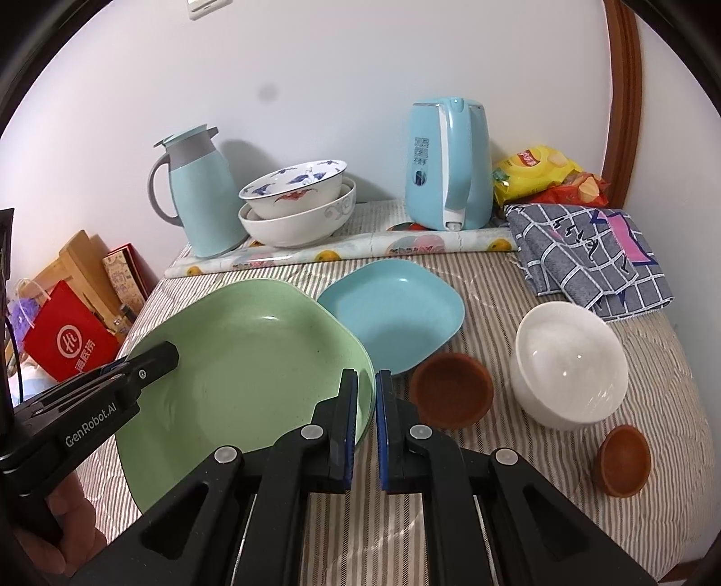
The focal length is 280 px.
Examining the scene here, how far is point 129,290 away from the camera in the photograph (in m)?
0.614

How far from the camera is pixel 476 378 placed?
226mm

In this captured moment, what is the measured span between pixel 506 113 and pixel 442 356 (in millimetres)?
472

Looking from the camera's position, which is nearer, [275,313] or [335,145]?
[275,313]

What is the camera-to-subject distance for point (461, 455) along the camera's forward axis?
65 mm

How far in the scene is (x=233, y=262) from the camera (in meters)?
0.403

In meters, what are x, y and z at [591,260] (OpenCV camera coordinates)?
(0.308, -0.064, 0.284)

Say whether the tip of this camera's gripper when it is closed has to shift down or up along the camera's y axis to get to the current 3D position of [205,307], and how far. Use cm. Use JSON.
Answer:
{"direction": "up", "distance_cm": 3.7}

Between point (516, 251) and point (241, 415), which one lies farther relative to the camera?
point (516, 251)

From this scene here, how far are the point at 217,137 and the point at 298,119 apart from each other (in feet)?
0.569

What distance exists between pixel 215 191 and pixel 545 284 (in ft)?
1.706

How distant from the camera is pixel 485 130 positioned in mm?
314

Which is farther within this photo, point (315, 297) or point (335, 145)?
point (335, 145)

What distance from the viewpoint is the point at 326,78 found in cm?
35.5

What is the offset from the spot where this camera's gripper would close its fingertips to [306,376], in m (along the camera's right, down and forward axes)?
(-0.035, 0.002, 0.023)

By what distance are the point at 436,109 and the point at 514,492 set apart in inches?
15.50

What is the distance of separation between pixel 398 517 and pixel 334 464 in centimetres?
16.4

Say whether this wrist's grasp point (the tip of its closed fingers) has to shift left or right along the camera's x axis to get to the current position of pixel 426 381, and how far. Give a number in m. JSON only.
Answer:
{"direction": "right", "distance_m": 0.052}

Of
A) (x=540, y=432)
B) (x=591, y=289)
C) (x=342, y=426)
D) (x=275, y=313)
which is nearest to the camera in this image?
(x=342, y=426)

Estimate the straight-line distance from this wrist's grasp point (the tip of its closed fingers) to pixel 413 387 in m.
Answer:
0.105

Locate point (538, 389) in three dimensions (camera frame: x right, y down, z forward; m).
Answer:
(0.167, 0.079, 0.224)

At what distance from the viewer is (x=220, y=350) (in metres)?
0.168

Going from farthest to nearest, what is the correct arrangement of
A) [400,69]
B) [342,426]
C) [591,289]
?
[400,69] > [591,289] > [342,426]

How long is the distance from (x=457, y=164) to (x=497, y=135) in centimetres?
25.6

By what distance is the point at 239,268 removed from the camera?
40.9 centimetres

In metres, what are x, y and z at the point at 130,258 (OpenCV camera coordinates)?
(-0.694, -0.145, 0.588)

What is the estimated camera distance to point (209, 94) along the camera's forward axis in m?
0.350
